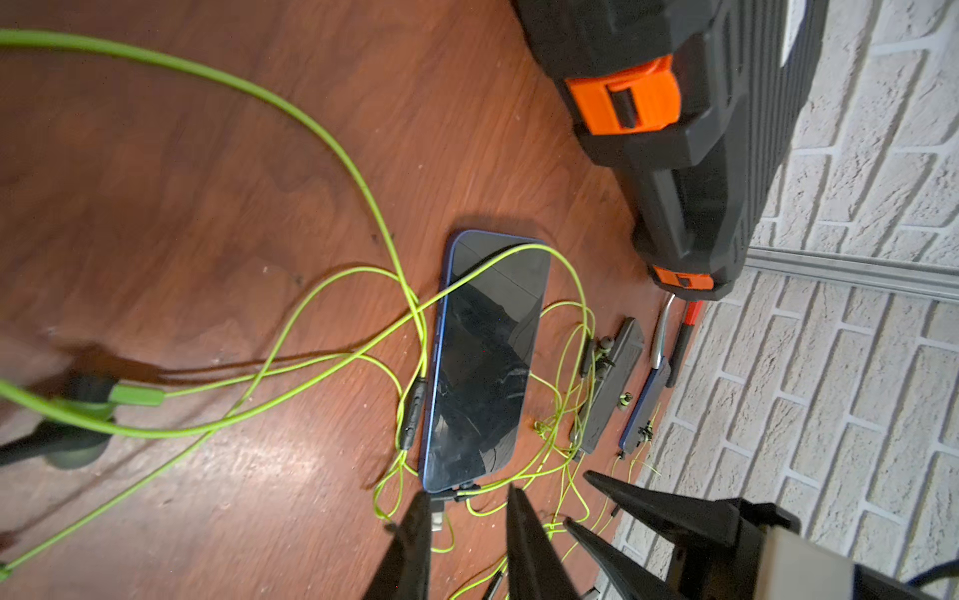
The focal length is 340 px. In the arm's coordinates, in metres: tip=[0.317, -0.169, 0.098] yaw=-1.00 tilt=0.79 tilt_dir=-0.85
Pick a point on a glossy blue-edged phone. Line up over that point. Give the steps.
Glossy blue-edged phone: at (487, 317)
Going straight down, the gripper lands at: (342, 382)
Offset right in the image ≈ 0.083 m
Offset up in the image ≈ 0.009 m
Image right, in the arm's axes = (cos(yaw), sin(yaw)) = (cos(-1.00), sin(-1.00)) = (0.540, -0.841)
Image up, in the arm's axes = (-sin(yaw), cos(yaw)) = (0.841, 0.540)
Move = offset right × image right + offset up × image up = 0.083 × (0.540, -0.841) + 0.009 × (0.841, 0.540) = (0.052, -0.065) m
Goal = tip + move = (0.317, -0.169) + (0.052, -0.065) = (0.369, -0.234) m
Length of the move = √(0.052² + (-0.065)²) = 0.083 m
Already lined up (within 0.02 m)? 0.083 ≥ 0.02, so no
